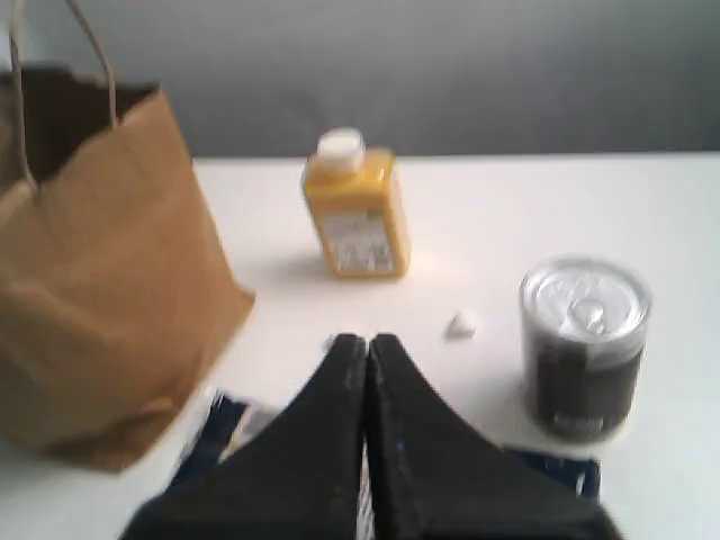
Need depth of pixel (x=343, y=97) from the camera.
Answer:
Approximately 94.6 cm
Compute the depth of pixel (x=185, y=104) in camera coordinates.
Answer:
Approximately 102.7 cm
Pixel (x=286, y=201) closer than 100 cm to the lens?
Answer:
Yes
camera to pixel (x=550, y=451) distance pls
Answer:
Approximately 39.5 cm
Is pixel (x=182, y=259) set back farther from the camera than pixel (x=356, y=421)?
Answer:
Yes
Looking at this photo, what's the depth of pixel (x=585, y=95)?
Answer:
Approximately 86.3 cm
